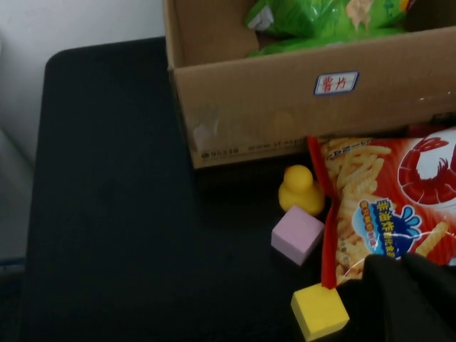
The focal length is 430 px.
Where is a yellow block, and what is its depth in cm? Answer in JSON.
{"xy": [317, 306], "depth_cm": 36.9}
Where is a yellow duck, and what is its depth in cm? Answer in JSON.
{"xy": [298, 190], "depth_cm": 43.7}
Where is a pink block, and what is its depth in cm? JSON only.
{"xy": [298, 231], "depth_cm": 40.9}
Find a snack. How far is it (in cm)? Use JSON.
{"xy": [392, 187], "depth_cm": 37.6}
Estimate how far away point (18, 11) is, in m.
0.563
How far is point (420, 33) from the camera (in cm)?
36.5
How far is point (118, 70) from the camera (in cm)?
59.4
